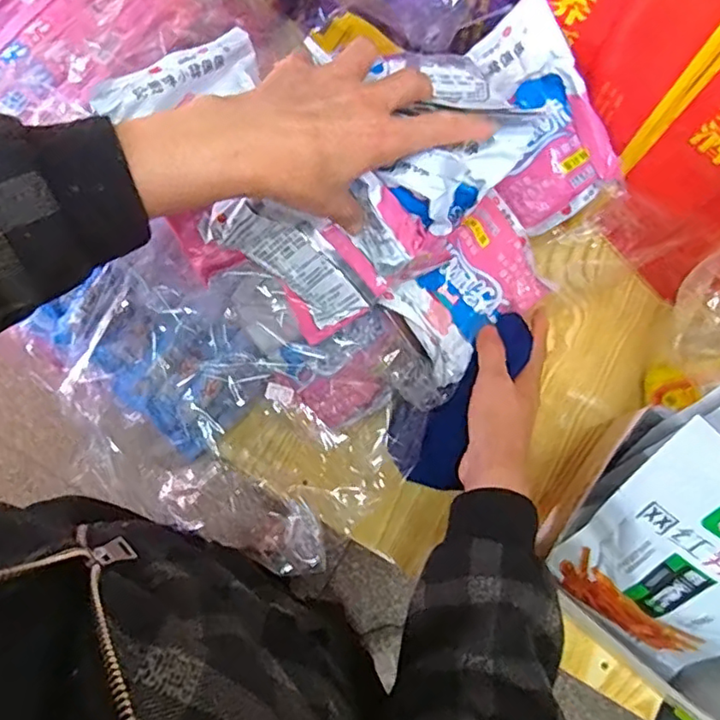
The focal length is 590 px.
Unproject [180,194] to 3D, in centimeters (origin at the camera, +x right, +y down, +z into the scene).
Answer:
(-8.8, -8.2, 28.9)

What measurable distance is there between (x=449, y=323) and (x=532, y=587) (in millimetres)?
216

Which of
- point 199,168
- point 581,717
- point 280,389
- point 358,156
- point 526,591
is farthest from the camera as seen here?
point 581,717

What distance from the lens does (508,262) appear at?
514 mm

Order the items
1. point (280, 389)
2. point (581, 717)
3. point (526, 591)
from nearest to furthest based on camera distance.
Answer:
1. point (526, 591)
2. point (280, 389)
3. point (581, 717)

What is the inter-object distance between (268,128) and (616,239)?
38.8cm

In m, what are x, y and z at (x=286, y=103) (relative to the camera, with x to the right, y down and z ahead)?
(-0.039, -0.134, 0.307)

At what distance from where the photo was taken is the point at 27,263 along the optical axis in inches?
10.96

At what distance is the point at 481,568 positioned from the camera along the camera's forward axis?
376 millimetres

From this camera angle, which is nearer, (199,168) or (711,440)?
(199,168)

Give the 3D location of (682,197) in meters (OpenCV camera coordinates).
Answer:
(0.269, -0.136, 0.499)

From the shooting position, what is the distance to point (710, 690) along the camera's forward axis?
1.598 ft

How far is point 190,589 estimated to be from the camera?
0.278 meters

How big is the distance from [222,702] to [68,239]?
0.213 metres

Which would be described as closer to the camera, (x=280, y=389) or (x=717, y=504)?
(x=717, y=504)

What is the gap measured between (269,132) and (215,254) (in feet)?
0.547

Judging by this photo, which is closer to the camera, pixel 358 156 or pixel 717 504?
pixel 358 156

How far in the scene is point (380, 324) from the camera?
510 mm

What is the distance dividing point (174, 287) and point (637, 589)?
0.424m

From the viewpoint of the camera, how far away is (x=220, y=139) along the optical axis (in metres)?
0.283

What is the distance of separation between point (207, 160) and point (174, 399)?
0.905 ft

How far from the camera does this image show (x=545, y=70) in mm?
465

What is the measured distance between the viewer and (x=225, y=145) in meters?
0.283
